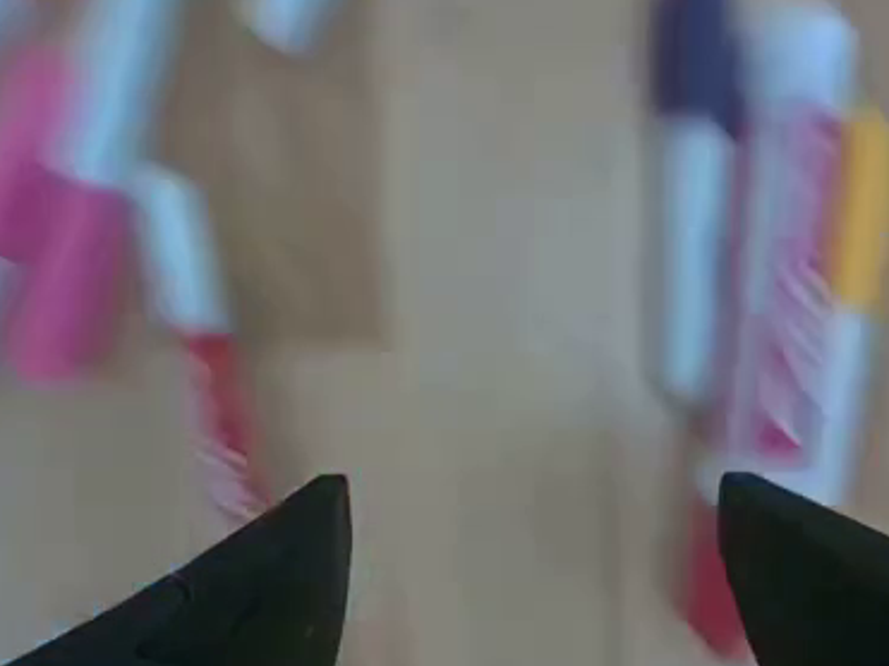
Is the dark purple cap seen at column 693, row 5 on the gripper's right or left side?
Right for the dark purple cap seen at column 693, row 5.
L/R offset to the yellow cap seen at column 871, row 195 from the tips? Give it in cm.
Best guess: 6.7 centimeters to the right.
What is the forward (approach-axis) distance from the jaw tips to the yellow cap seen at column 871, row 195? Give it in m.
I'd say 0.053 meters.
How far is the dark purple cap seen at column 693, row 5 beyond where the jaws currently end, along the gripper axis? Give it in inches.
2.7 inches in the pointing direction.
